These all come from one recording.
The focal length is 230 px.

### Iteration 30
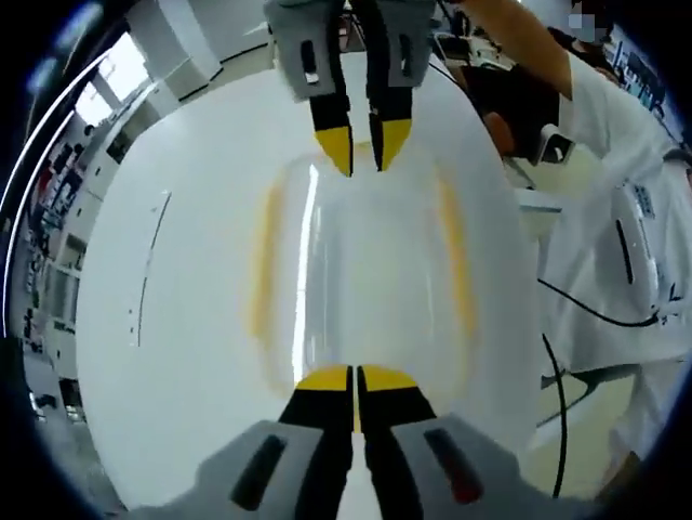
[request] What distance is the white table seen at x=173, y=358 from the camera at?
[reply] 220 mm
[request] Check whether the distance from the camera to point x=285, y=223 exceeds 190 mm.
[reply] Yes
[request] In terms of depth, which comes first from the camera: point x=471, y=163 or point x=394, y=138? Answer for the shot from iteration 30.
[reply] Point x=394, y=138

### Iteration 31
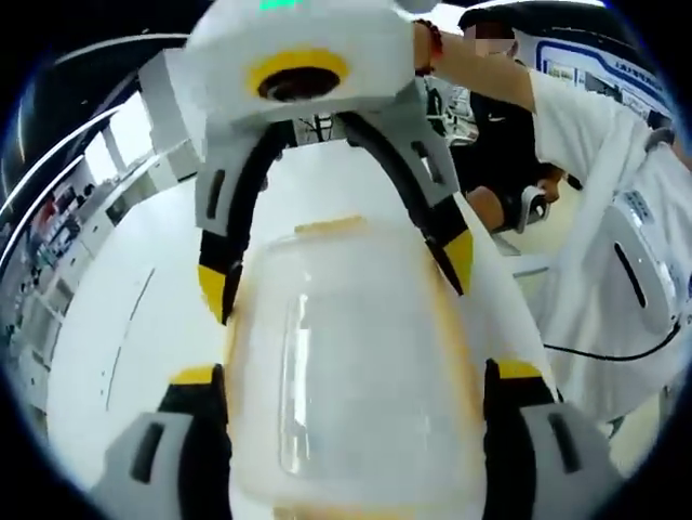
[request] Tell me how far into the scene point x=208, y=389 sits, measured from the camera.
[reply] 67 mm
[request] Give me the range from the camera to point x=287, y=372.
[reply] 180 mm
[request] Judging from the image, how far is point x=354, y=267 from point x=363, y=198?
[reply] 144 mm
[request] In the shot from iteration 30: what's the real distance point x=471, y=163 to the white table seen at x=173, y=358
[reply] 481 mm
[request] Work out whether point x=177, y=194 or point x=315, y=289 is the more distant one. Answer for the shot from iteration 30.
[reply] Point x=177, y=194
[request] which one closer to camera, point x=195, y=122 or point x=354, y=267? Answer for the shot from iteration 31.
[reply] Point x=354, y=267
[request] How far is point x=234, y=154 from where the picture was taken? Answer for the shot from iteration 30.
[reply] 323 mm
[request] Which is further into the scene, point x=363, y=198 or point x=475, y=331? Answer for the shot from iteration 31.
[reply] Point x=363, y=198
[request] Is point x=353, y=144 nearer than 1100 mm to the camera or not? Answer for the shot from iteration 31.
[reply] Yes
